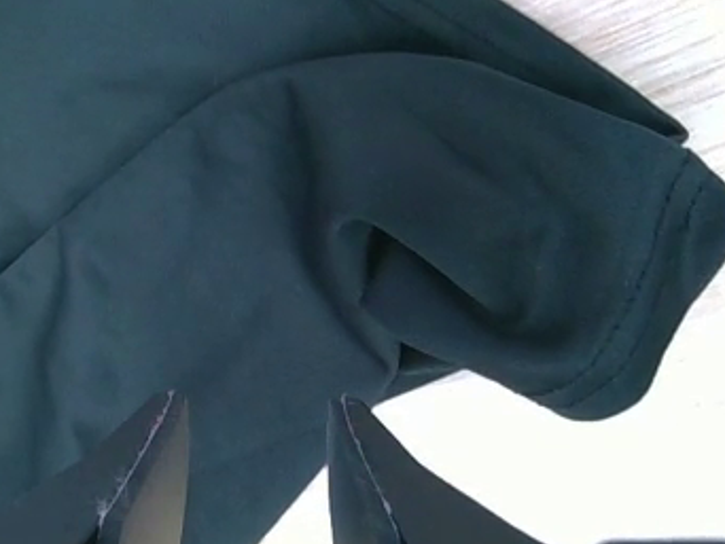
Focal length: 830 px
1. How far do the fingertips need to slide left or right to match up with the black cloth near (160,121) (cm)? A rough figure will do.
Left by 3 centimeters.
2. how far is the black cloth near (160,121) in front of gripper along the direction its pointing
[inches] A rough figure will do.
5 inches.
